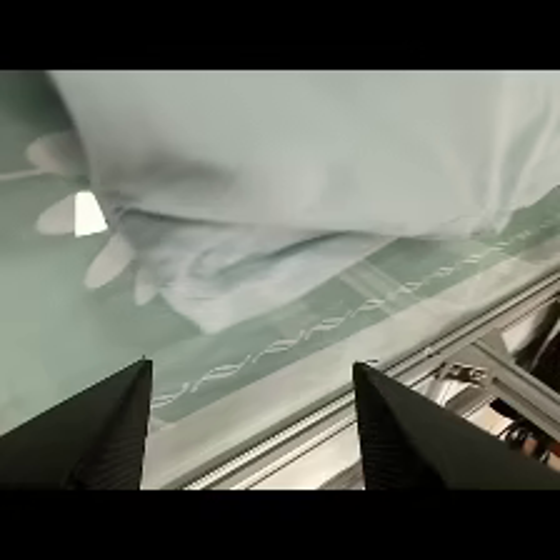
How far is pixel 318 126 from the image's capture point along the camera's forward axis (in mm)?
231

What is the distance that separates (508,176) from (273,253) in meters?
0.195

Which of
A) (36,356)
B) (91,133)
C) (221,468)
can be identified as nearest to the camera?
(91,133)

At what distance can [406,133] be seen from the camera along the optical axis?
274 millimetres

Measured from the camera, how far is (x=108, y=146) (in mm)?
172

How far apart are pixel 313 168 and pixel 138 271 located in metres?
0.084

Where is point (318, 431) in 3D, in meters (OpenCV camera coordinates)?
(0.037, 0.090, 0.382)

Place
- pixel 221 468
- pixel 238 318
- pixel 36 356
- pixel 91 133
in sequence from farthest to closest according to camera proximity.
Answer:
pixel 221 468 → pixel 238 318 → pixel 36 356 → pixel 91 133

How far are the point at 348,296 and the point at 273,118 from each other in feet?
0.430

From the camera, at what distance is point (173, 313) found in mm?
234

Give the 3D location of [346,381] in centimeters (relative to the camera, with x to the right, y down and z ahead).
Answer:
(5.4, 5.8, 37.8)

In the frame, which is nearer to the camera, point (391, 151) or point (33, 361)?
point (33, 361)

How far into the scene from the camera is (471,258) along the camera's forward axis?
0.402m

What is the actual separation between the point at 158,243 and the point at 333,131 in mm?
86

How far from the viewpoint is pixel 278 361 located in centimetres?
30.8

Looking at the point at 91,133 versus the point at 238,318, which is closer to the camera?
the point at 91,133

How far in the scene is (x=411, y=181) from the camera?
0.298 metres

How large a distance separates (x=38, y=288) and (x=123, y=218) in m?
0.034

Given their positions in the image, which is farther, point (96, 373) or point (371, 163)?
point (371, 163)

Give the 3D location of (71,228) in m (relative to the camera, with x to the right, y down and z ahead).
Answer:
(-0.057, -0.018, 0.180)

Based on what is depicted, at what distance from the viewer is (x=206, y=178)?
0.205 metres

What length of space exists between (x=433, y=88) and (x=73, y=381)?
0.198m

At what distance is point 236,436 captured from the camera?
0.324 metres
